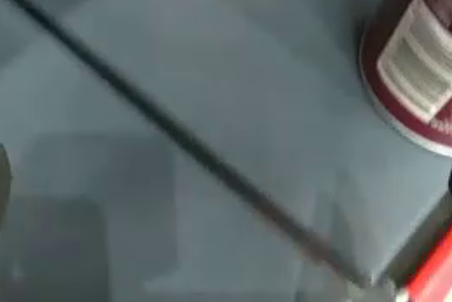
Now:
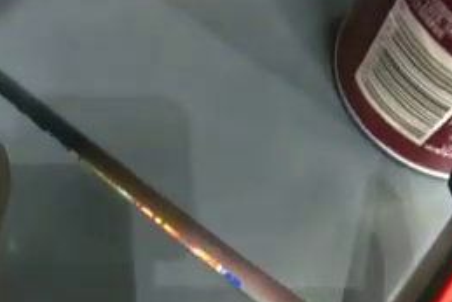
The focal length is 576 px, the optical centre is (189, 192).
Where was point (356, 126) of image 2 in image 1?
[374, 107]
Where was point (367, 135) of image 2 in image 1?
[382, 113]
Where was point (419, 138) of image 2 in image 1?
[427, 115]
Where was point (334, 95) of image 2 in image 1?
[357, 81]
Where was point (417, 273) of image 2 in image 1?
[419, 228]
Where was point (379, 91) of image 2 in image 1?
[396, 75]
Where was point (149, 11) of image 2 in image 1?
[207, 2]
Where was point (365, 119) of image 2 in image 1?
[383, 99]
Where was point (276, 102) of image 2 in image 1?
[309, 82]
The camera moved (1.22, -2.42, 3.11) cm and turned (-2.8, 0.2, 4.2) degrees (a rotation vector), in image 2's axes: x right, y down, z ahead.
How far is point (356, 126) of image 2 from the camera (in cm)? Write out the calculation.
Same point in image 1: (374, 107)
Lens distortion: small
With the camera's turn undone = (374, 107) rotated by (2.8, -0.2, -4.2) degrees = (366, 65)
Disparity in y = 65 - 126 = -61 px
Pixels from centre = 65 - 192 = -127 px
Depth = (focal length * move down - pixels from centre * move ahead) / disparity = (576 * (-2.42) - (-127) * 3.11) / (-61) = (-1393.92 - (-394.97)) / (-61) = -998.95 / (-61) = 16.4 cm
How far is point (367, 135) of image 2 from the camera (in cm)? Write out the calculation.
Same point in image 1: (382, 113)
Lens distortion: small
With the camera's turn undone = (382, 113) rotated by (2.8, -0.2, -4.2) degrees = (374, 70)
Disparity in y = 70 - 135 = -65 px
Pixels from centre = 70 - 192 = -122 px
Depth = (focal length * move down - pixels from centre * move ahead) / disparity = (576 * (-2.42) - (-122) * 3.11) / (-65) = (-1393.92 - (-379.42)) / (-65) = -1014.5 / (-65) = 15.6 cm
